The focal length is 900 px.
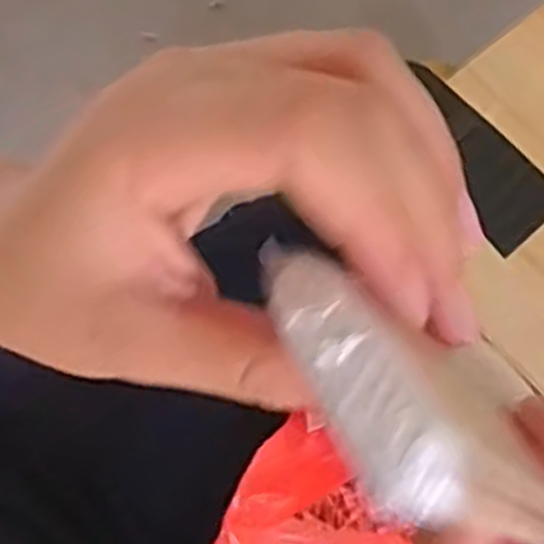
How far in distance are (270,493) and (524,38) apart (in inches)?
16.98

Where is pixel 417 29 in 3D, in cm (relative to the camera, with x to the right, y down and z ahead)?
(21.6, -36.0, 132.0)

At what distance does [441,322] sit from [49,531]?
0.37m

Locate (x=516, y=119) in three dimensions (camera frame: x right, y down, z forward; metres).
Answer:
(0.171, -0.107, 0.624)

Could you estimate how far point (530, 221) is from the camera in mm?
611

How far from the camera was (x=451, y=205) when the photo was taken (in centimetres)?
19.4

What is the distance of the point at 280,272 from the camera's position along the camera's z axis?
18.3 centimetres

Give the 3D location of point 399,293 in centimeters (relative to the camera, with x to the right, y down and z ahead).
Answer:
(2.5, 0.4, 17.9)

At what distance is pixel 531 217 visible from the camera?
0.61m

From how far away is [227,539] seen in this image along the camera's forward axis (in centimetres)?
81.2

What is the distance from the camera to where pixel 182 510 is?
56.3 cm

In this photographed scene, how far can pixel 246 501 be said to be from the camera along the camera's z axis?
794mm

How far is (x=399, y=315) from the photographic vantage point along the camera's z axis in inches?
7.14

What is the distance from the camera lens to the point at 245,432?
0.64 metres
